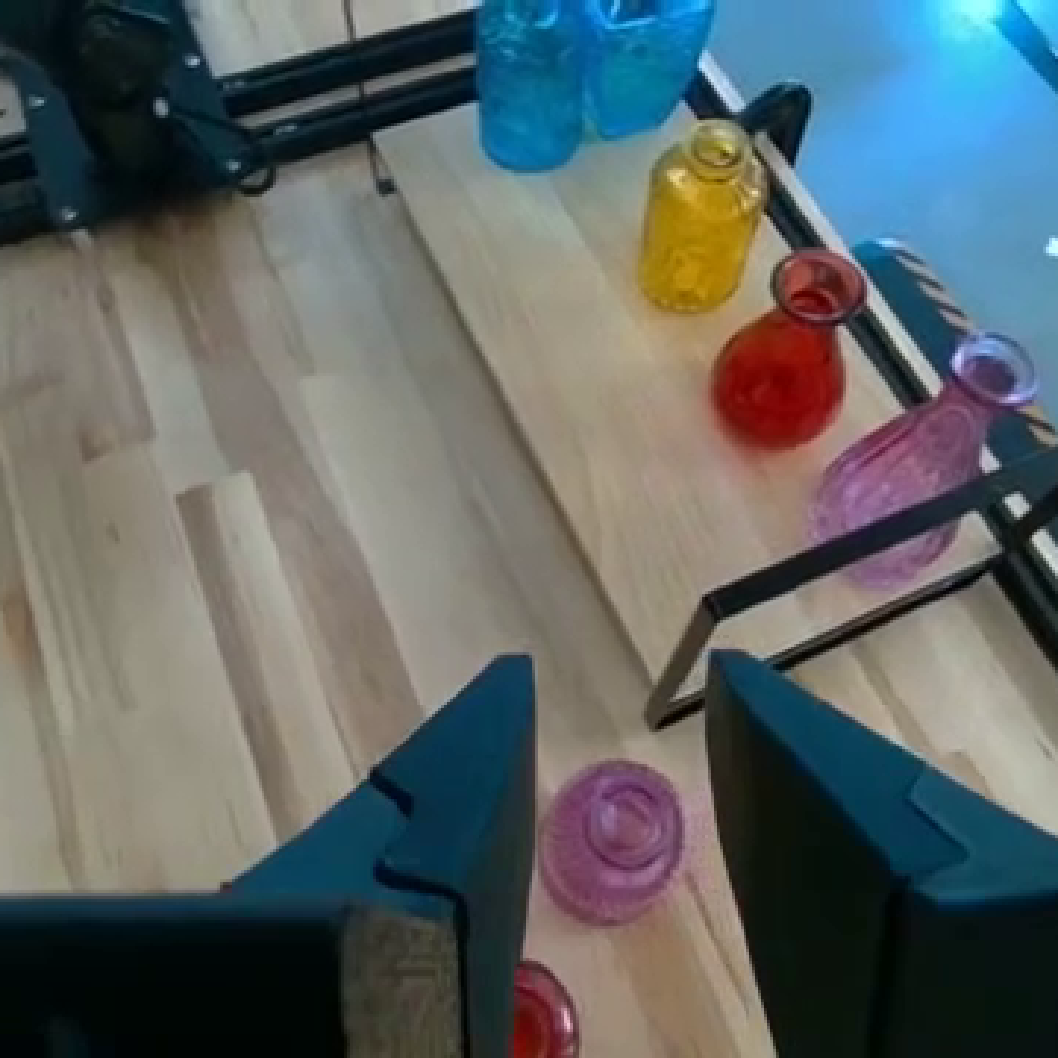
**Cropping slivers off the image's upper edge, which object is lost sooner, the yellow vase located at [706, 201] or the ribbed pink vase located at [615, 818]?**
The yellow vase

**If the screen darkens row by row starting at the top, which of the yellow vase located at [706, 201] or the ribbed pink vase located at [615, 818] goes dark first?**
The yellow vase

